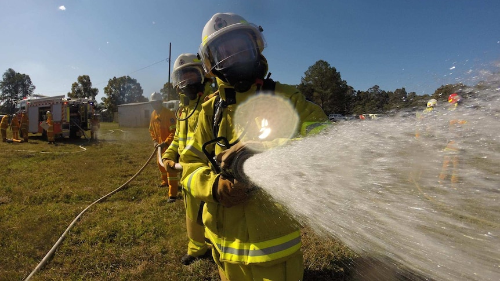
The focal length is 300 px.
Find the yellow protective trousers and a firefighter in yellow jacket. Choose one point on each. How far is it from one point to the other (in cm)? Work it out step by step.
Yellow protective trousers: pixel (194, 226), depth ≈ 266.5 cm
Firefighter in yellow jacket: pixel (183, 135), depth ≈ 270.5 cm
Offset in the image plane ≈ 80.6 cm
Depth offset = 270.5 - 266.5 = 4.0 cm
Distance = √(offset in the image plane² + depth offset²) = √(80.6² + 4.0²) = 80.7 cm
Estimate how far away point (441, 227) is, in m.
0.885
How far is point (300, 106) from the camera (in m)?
1.379
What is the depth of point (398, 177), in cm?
91.8
